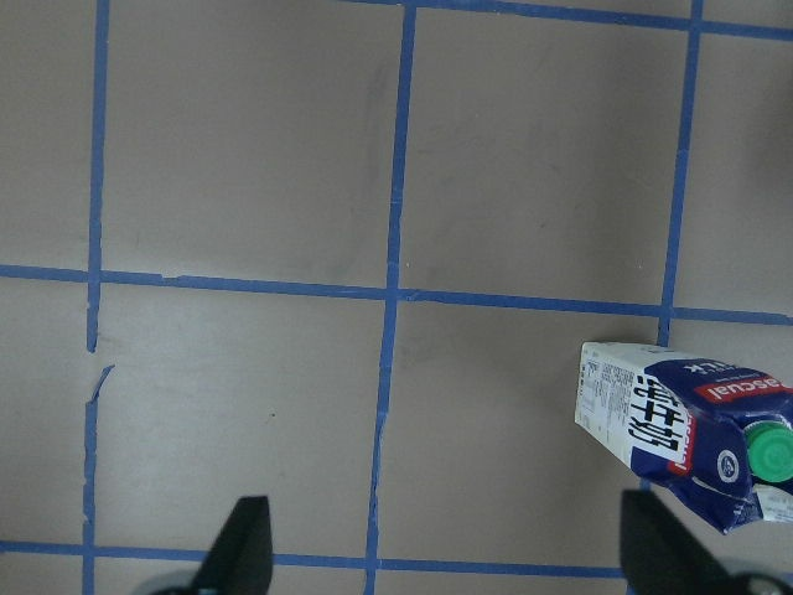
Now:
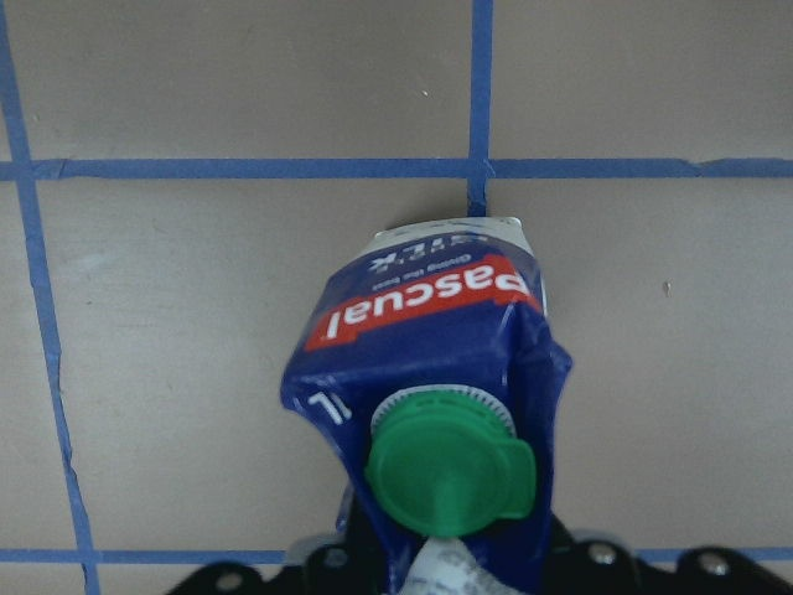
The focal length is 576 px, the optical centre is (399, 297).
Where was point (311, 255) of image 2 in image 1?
[560, 358]
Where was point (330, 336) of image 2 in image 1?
[718, 398]
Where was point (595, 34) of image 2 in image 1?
[737, 241]
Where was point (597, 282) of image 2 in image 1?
hidden
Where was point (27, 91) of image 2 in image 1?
[405, 248]
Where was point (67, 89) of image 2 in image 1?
[429, 249]
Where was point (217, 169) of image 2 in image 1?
[511, 302]
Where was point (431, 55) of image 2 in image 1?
[645, 246]
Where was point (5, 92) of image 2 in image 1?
[391, 248]
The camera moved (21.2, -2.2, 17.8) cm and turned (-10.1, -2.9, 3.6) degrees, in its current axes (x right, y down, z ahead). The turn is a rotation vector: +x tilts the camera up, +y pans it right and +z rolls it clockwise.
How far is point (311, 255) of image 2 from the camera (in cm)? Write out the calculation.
Same point in image 1: (560, 358)
Lens distortion: small
Corrected for the turn = (560, 358) rotated by (10.1, 2.9, -3.6) degrees = (592, 245)
Parallax in x = 592 − 311 = 281 px
Pixels from centre = 592 − 399 = 193 px
Depth = (focal length × move right − pixels from centre × move ahead) ÷ parallax = (576 × 21.2 − 193 × 17.8) ÷ 281 = (12211.2 − 3435.4) ÷ 281 = 8775.8 ÷ 281 = 31.2 cm
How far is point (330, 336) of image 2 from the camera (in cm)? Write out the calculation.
Same point in image 1: (718, 398)
Lens distortion: small
Corrected for the turn = (718, 398) rotated by (10.1, 2.9, -3.6) degrees = (756, 276)
Parallax in x = 756 − 330 = 426 px
Pixels from centre = 756 − 399 = 357 px
Depth = (focal length × move right − pixels from centre × move ahead) ÷ parallax = (576 × 21.2 − 357 × 17.8) ÷ 426 = (12211.2 − 6354.6) ÷ 426 = 5856.6 ÷ 426 = 13.7 cm
